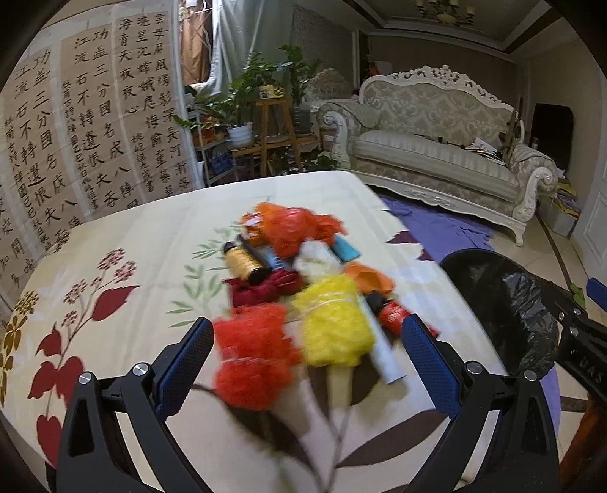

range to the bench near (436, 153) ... 1.29 metres
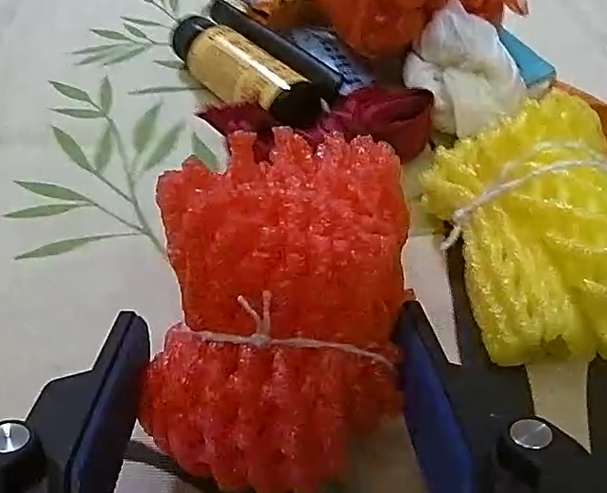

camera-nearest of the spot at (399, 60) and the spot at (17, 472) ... the spot at (17, 472)
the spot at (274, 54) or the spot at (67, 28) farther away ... the spot at (67, 28)
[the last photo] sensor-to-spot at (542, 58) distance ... 0.23 metres
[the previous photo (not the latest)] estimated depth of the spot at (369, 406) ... 0.14 metres
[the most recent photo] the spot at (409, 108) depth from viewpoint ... 0.18 metres
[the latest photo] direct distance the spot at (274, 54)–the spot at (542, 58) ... 0.12 metres
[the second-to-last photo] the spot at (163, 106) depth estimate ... 0.79 metres
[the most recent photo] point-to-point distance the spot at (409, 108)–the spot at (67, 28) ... 0.17 metres
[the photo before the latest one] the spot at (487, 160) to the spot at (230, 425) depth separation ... 1.02 metres
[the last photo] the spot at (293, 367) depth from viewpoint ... 0.10 metres
